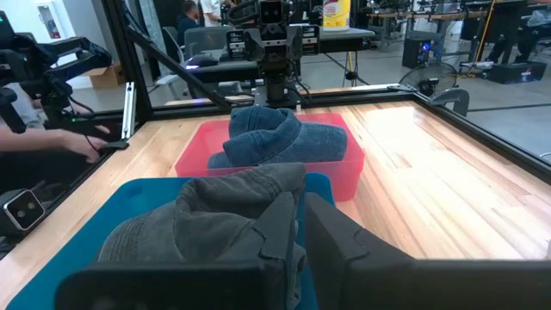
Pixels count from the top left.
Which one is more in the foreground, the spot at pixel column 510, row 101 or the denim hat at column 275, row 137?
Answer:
The denim hat at column 275, row 137.
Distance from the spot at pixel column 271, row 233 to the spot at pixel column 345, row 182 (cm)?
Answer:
Roughly 30.9 cm.
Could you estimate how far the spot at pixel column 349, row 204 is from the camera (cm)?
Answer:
Roughly 38.6 cm.
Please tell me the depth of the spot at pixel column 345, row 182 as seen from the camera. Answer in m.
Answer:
Roughly 0.364 m.
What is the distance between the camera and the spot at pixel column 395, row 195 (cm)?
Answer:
Roughly 39.7 cm.
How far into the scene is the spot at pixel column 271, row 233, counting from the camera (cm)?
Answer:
Roughly 6.9 cm.
